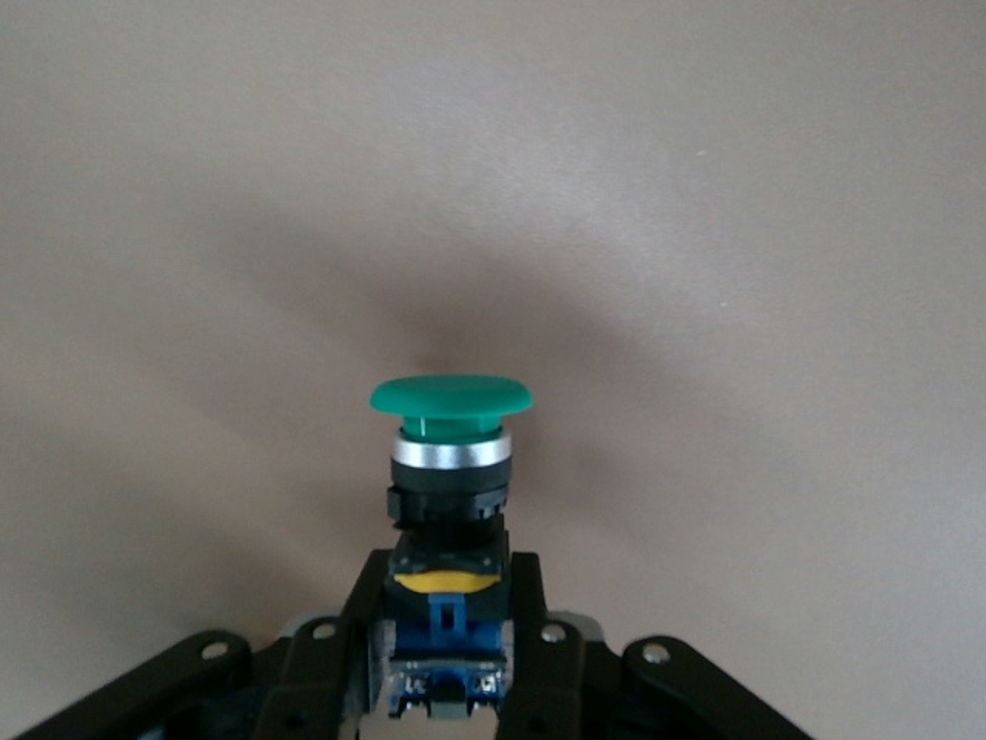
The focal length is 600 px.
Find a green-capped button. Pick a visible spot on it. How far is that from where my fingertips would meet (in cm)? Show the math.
Where the fingertips would meet: pixel (457, 589), depth ≈ 16.4 cm
Green-capped button: pixel (447, 409), depth ≈ 13.4 cm
Ahead = object depth - fingertip depth = 13.4 - 16.4 = -3.0 cm
Right of the fingertips ≈ 0.0 cm
Down from the fingertips ≈ -5.2 cm
Straight-line distance = sqrt(ahead^2 + right^2 + down^2) = sqrt((-3.0)^2 + 0.0^2 + (-5.2)^2) = 6.0 cm
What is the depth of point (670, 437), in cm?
22.4
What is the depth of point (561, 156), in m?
0.203
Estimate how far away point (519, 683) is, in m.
0.096
